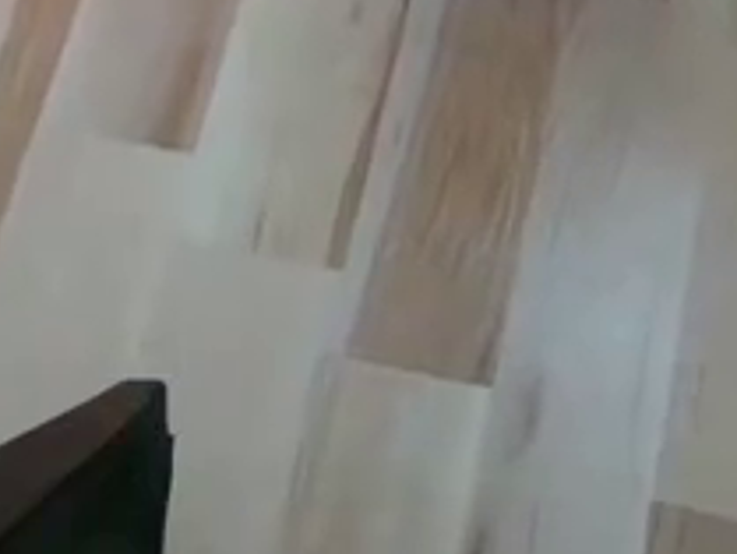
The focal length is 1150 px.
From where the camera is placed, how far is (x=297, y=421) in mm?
294

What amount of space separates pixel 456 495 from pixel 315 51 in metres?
0.129

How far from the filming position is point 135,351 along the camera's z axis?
301 mm

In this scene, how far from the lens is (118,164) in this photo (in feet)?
1.033

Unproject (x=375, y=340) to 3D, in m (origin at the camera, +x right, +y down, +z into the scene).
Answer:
(0.002, 0.016, 0.299)

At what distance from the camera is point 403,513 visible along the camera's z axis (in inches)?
11.30

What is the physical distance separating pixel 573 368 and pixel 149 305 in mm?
112

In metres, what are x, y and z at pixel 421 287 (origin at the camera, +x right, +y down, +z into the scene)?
(0.015, 0.003, 0.303)

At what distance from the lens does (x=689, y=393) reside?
11.50 inches

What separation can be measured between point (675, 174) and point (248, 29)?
126 millimetres

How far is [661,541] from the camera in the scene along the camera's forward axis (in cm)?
28.2

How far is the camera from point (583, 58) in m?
0.319

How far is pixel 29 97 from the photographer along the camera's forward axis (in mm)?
321

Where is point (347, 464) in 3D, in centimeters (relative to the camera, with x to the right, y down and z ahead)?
(-0.5, 4.7, 29.1)

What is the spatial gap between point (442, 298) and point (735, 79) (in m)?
0.105

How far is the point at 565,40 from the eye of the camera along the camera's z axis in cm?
32.1

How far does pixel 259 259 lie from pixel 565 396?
8.8 centimetres

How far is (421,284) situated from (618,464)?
6.9 cm
